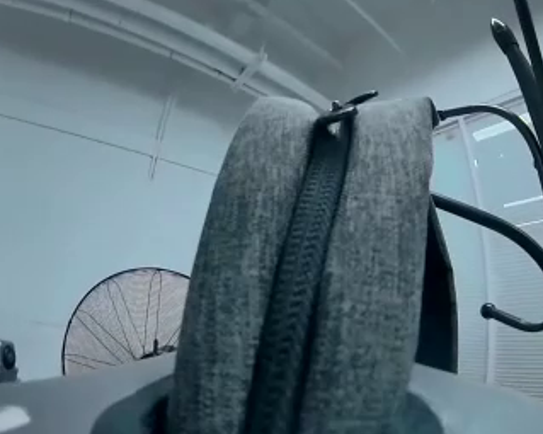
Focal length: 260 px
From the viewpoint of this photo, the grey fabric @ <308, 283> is 0.067 metres away.
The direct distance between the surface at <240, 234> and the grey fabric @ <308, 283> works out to 0.022 metres.
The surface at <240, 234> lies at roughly 0.066 metres from the camera.
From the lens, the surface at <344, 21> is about 1.787 metres away.
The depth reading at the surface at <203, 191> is 1.679 metres.
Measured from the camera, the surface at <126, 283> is 0.805 metres away.
